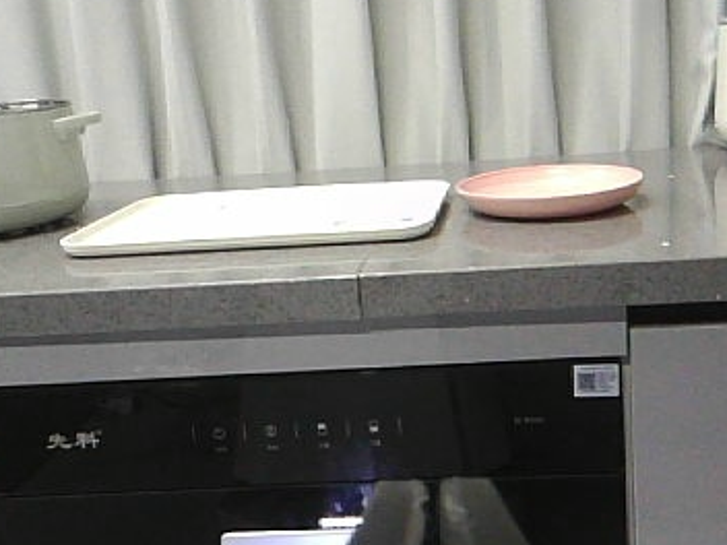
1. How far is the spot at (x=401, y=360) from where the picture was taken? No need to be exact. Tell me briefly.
901 mm or so.
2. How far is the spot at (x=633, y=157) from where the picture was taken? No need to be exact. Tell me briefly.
1374 mm or so.
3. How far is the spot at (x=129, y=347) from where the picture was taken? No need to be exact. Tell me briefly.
931 mm or so.
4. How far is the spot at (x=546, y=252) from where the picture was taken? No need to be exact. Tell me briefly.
890 mm or so.
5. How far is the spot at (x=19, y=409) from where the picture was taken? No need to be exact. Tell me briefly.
964 mm or so.
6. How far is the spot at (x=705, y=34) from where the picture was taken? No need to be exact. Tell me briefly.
1394 mm or so.
